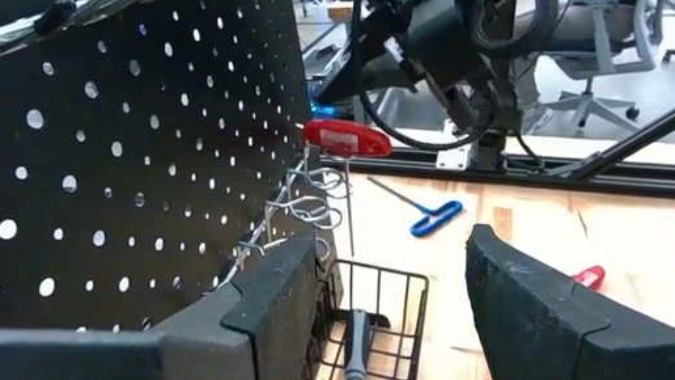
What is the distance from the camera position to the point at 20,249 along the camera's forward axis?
13.9cm

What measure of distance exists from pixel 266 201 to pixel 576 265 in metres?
0.44

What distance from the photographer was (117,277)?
177mm

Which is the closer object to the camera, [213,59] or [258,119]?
[213,59]

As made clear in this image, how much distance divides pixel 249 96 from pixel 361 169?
518mm

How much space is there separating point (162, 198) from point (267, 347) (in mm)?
155

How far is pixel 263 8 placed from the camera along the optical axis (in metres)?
0.29

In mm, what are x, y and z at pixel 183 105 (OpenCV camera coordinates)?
(-77, -43, 215)

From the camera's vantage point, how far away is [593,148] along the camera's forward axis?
723 millimetres

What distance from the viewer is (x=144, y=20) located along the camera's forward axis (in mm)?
187

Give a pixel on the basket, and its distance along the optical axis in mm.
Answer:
[380, 316], 484 mm

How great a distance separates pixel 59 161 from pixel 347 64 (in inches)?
8.37

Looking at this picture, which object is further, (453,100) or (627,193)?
(627,193)

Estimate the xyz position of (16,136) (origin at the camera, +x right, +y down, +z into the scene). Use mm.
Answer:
(-102, -17, 137)

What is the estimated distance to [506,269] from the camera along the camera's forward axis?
0.259 feet

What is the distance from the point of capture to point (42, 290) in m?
0.15

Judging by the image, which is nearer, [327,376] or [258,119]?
[258,119]

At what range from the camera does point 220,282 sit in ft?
0.81
